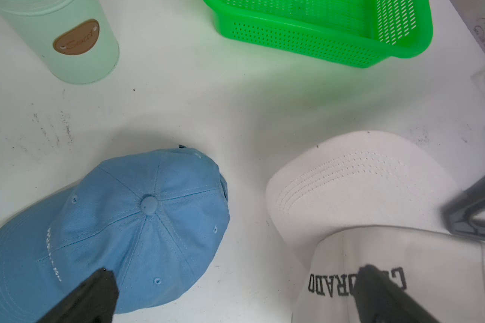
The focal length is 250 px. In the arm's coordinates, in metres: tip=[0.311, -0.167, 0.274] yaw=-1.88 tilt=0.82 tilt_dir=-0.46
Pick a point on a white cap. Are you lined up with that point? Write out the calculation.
White cap: pixel (360, 194)
Where the gripper would land if lowered vertically: (209, 248)
Offset right in the image ≈ 0.110 m
Offset up in the image ≈ 0.041 m
Image right, in the arm's axes = (cos(yaw), sin(yaw)) = (cos(-1.88), sin(-1.88)) = (-0.304, -0.953)
Image up, in the arm's axes = (-sin(yaw), cos(yaw)) = (0.953, -0.304)
Move = offset right × image right + offset up × image up = 0.110 × (-0.304, -0.953) + 0.041 × (0.953, -0.304) = (0.006, -0.117) m
New position = tip + move = (0.311, -0.167) + (0.006, -0.117) = (0.317, -0.284) m
Distance to move = √(0.006² + (-0.117)²) = 0.117 m
Lined up (within 0.02 m)? 0.117 ≥ 0.02, so no
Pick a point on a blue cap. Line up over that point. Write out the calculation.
Blue cap: pixel (140, 222)
Where the gripper would land if lowered vertically: (209, 248)
Offset right in the image ≈ -0.065 m
Offset up in the image ≈ 0.024 m
Image right, in the arm's axes = (cos(yaw), sin(yaw)) = (cos(-1.88), sin(-1.88)) = (-0.304, -0.953)
Image up, in the arm's axes = (-sin(yaw), cos(yaw)) = (0.953, -0.304)
Move = offset right × image right + offset up × image up = -0.065 × (-0.304, -0.953) + 0.024 × (0.953, -0.304) = (0.043, 0.055) m
New position = tip + move = (0.311, -0.167) + (0.043, 0.055) = (0.354, -0.112) m
Distance to move = √(0.043² + 0.055²) = 0.070 m
Already lined up (within 0.02 m)? 0.070 ≥ 0.02, so no
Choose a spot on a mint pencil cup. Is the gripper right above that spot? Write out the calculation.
Mint pencil cup: pixel (58, 19)
Where the gripper would land if lowered vertically: (209, 248)
Offset right in the image ≈ -0.172 m
Offset up in the image ≈ 0.219 m
Image right, in the arm's axes = (cos(yaw), sin(yaw)) = (cos(-1.88), sin(-1.88)) = (-0.304, -0.953)
Image up, in the arm's axes = (-sin(yaw), cos(yaw)) = (0.953, -0.304)
Move = offset right × image right + offset up × image up = -0.172 × (-0.304, -0.953) + 0.219 × (0.953, -0.304) = (0.261, 0.097) m
New position = tip + move = (0.311, -0.167) + (0.261, 0.097) = (0.572, -0.070) m
Distance to move = √(0.261² + 0.097²) = 0.278 m
Lined up (within 0.02 m)? 0.278 ≥ 0.02, so no
